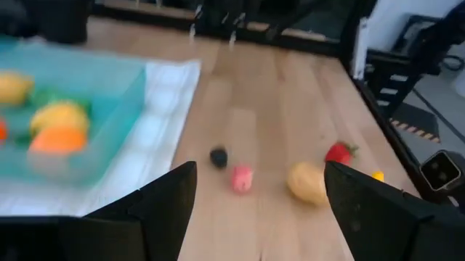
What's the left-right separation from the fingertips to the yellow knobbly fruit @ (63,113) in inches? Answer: 8.1 inches left, more or less.
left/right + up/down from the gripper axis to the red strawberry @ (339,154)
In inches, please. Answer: Shift 5.3 inches right and 3.3 inches down.
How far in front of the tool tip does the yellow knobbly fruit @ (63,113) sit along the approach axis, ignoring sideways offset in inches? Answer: 6.3 inches more.
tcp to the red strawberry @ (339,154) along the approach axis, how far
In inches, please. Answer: 7.9 inches forward.
